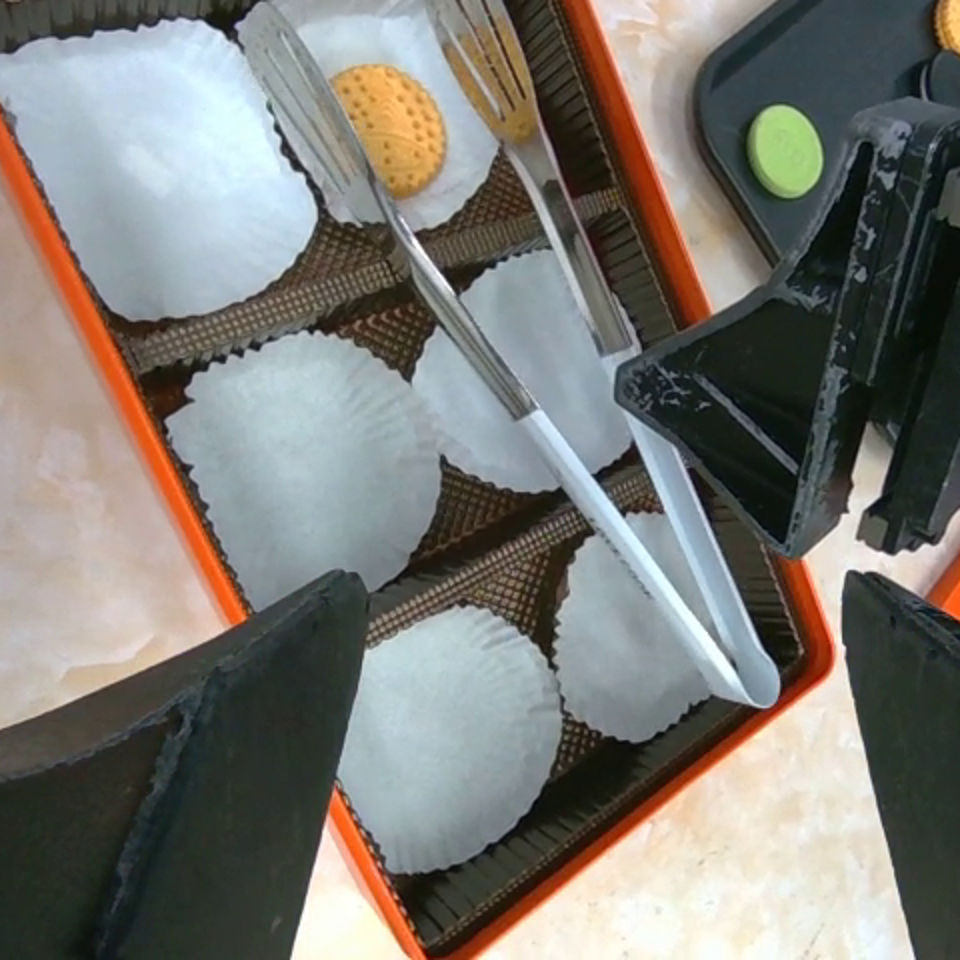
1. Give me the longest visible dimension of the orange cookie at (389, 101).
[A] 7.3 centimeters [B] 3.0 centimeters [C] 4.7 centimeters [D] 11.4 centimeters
[C] 4.7 centimeters
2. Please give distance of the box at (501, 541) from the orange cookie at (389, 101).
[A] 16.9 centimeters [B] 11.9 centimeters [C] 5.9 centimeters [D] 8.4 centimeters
[A] 16.9 centimeters
